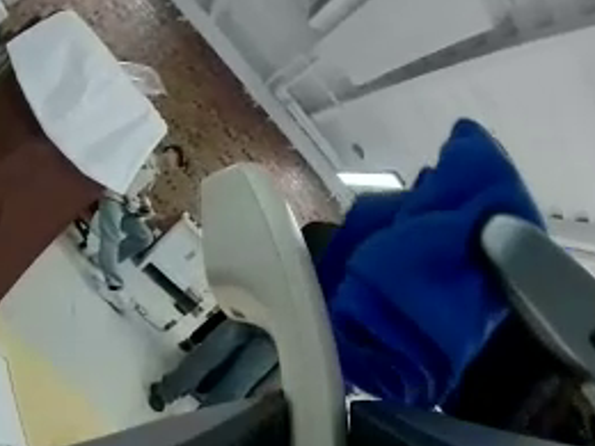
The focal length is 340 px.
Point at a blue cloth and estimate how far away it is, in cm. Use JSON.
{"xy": [413, 298], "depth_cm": 12.2}
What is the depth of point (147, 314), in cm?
266.6
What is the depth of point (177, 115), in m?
3.78
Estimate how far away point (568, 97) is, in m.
1.72
